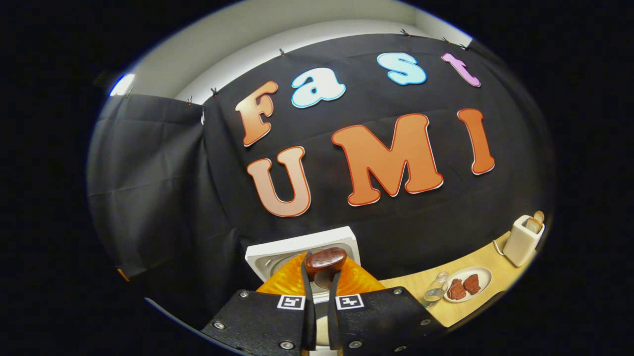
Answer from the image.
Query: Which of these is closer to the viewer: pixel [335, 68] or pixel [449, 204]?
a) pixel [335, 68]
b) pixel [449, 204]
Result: b) pixel [449, 204]
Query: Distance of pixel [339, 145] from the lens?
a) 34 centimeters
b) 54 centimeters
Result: b) 54 centimeters
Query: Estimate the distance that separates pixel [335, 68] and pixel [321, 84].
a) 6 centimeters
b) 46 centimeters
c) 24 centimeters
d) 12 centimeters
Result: d) 12 centimeters
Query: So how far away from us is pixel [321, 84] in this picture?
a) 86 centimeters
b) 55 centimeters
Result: b) 55 centimeters
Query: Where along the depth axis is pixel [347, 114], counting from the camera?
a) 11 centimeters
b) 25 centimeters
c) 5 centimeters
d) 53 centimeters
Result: d) 53 centimeters
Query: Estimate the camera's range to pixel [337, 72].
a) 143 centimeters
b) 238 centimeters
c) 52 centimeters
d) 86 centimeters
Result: c) 52 centimeters
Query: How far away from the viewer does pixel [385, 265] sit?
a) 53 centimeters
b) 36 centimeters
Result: a) 53 centimeters
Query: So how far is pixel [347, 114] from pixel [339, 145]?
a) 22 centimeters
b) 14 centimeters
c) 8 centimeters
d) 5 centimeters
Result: b) 14 centimeters
